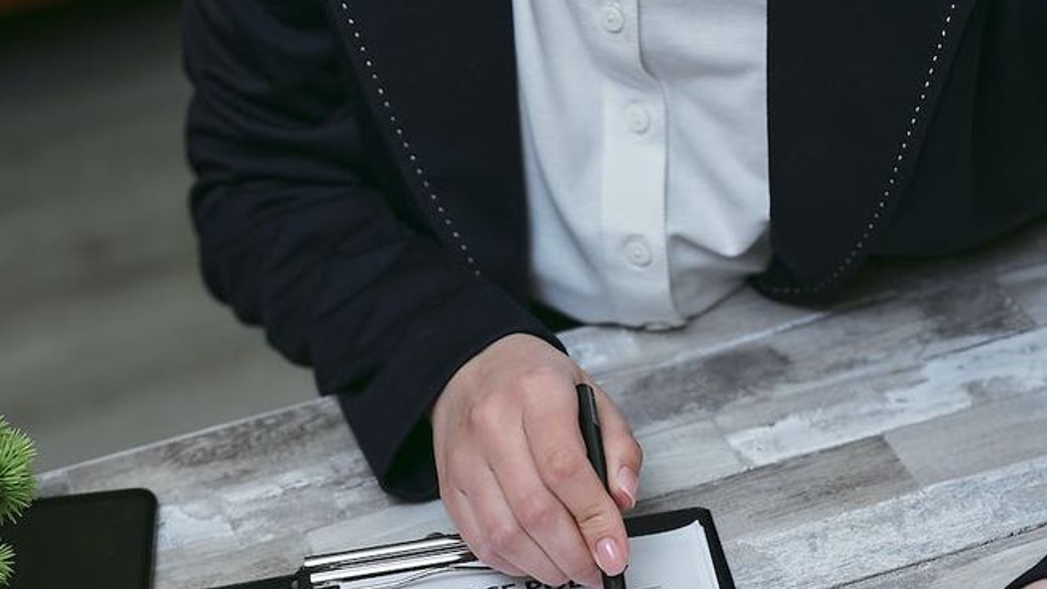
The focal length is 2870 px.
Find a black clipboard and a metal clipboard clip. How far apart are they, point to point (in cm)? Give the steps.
Black clipboard: pixel (417, 564), depth ≈ 114.5 cm
Metal clipboard clip: pixel (381, 565), depth ≈ 114.4 cm
Gap in the image plane ≈ 1.4 cm
Depth gap = 114.5 - 114.4 = 0.1 cm
Total distance = √(gap in the image plane² + depth gap²) = √(1.4² + 0.1²) = 1.4 cm
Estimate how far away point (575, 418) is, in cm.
114.5
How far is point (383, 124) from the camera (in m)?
1.278
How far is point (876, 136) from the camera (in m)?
1.237
